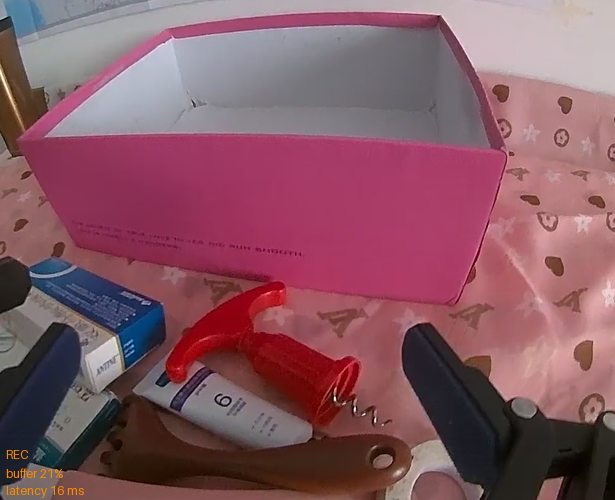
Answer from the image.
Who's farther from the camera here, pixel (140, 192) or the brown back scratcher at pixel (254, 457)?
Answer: Pixel (140, 192).
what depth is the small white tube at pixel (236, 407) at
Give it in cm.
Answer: 16.3 centimeters.
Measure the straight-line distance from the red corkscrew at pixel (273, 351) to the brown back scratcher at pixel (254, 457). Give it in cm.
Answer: 5.4 centimeters.
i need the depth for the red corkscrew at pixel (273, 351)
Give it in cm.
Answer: 17.9 centimeters.
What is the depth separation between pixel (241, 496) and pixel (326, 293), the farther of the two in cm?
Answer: 11.0 centimeters.
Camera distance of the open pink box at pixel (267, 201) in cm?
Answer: 19.0 centimeters.
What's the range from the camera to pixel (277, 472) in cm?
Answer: 13.3 centimeters.
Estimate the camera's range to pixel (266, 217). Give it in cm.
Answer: 19.8 centimeters.
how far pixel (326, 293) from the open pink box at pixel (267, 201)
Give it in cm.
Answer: 7.4 centimeters.
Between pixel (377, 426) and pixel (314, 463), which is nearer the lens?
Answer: Pixel (314, 463).
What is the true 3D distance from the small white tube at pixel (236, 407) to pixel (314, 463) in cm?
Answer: 4.8 centimeters.
